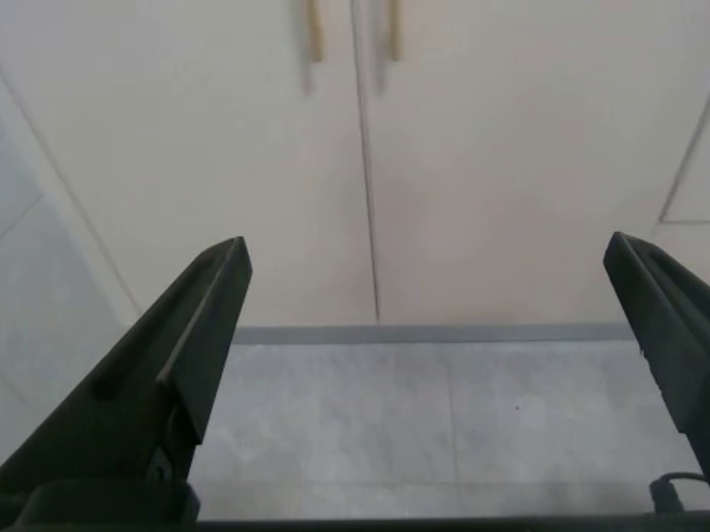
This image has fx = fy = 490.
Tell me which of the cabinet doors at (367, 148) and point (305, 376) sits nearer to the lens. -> the cabinet doors at (367, 148)
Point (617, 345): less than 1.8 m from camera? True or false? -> true
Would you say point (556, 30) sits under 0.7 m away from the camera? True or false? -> true
